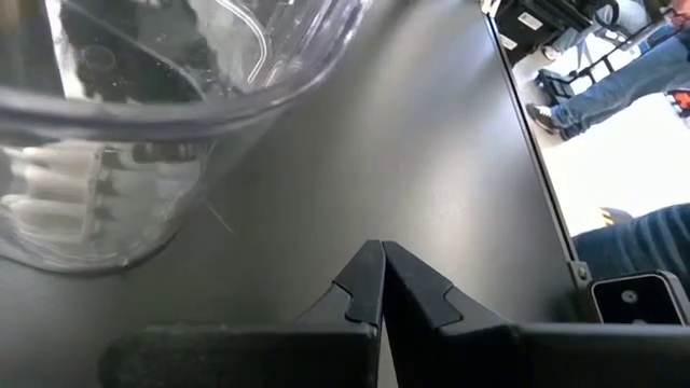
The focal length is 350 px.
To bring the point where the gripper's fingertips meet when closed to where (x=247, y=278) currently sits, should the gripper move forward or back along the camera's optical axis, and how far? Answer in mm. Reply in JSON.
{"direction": "forward", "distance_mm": 29}

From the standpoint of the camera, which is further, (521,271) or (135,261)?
(521,271)

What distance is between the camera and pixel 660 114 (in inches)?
112.58

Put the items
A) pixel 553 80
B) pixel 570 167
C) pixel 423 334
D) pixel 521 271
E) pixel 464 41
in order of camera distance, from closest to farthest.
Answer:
pixel 423 334
pixel 521 271
pixel 464 41
pixel 570 167
pixel 553 80

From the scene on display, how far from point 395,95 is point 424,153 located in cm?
4.6

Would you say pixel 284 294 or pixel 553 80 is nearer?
pixel 284 294

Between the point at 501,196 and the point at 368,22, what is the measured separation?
0.529ft

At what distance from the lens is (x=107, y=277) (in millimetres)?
115

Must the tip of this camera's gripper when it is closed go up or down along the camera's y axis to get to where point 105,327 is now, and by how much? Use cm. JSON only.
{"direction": "down", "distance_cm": 2.2}

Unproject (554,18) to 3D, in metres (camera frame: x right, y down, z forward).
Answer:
(0.311, -0.269, 0.521)

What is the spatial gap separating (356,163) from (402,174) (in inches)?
1.33

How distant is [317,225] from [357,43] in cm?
14.2

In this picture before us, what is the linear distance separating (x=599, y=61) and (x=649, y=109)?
60.2 cm

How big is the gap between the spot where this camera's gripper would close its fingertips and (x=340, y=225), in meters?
0.065

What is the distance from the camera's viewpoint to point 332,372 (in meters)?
0.035

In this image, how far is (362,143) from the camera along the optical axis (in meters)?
0.204

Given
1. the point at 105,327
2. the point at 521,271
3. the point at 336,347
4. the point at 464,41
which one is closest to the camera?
the point at 336,347

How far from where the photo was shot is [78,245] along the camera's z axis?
11.4 cm

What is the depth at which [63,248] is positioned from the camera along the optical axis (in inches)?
4.38

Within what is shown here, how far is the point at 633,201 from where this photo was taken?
102.34 inches

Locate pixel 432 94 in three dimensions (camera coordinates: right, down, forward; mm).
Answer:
(64, -78, 264)

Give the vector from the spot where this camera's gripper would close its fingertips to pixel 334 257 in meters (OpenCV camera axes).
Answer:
(-0.016, 0.009, 0.054)

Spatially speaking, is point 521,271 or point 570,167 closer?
point 521,271

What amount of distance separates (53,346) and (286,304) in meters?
0.074

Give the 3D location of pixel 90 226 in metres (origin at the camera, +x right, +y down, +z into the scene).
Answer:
(-0.087, 0.010, 0.117)

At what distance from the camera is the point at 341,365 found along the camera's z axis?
3.5 centimetres

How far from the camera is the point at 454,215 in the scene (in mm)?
221
